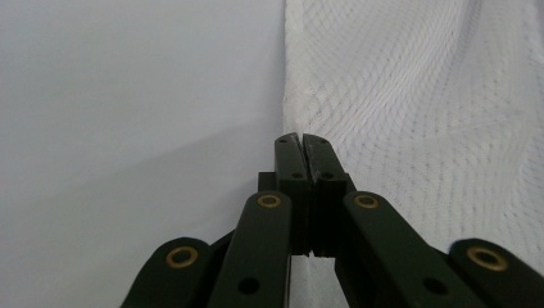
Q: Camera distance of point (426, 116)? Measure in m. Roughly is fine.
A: about 0.18 m
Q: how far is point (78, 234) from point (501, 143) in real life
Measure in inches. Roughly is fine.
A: about 10 in
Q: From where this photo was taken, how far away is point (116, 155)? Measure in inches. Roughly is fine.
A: about 4 in
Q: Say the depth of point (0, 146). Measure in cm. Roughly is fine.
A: about 10 cm
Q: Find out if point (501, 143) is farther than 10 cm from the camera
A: yes
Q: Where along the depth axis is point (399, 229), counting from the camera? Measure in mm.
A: about 62 mm
